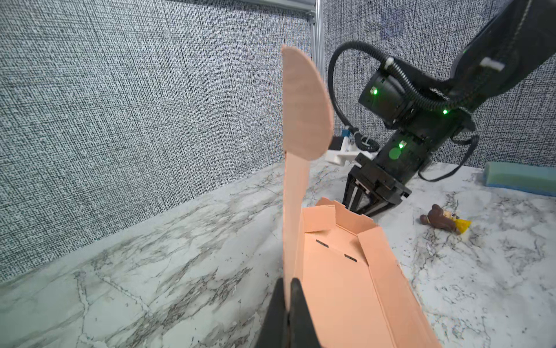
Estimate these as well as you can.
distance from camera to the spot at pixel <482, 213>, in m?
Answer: 0.337
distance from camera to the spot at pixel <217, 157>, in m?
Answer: 0.604
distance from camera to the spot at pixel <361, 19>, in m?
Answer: 0.633
